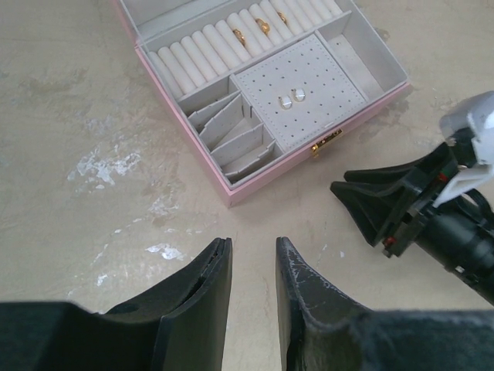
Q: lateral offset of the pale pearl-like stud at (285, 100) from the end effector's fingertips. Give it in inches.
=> 0.9 right
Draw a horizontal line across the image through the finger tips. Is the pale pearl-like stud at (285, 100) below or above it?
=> Above
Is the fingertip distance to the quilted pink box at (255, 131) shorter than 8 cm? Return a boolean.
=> False
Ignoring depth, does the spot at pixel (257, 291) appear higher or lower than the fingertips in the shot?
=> Lower
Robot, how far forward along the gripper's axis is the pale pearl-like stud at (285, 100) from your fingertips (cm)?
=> 20.4
